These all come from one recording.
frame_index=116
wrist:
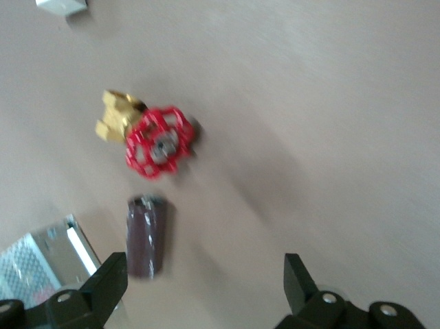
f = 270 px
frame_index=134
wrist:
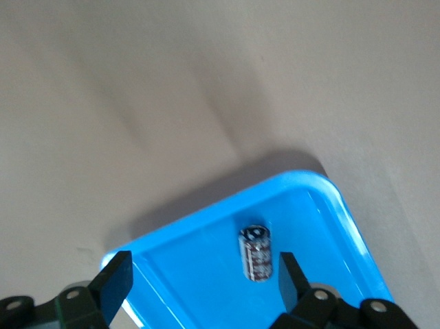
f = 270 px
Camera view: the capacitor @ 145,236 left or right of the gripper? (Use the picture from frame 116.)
left

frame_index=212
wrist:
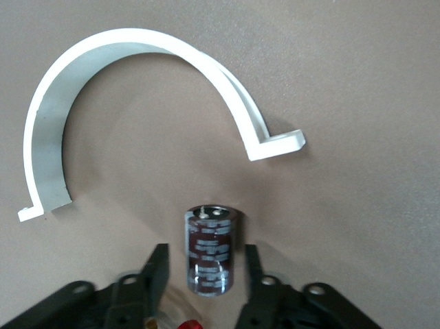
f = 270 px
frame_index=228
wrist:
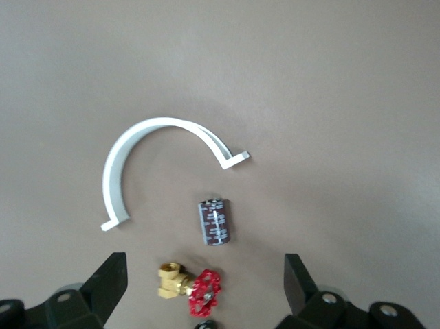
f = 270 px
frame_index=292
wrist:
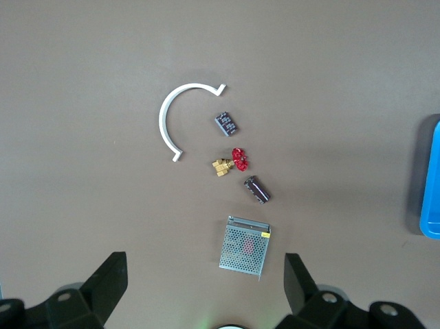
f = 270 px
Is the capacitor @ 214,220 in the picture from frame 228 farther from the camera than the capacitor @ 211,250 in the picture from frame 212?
yes

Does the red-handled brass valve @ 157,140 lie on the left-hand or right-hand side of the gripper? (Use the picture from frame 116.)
left

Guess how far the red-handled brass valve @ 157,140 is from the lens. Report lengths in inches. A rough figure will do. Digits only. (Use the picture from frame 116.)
7

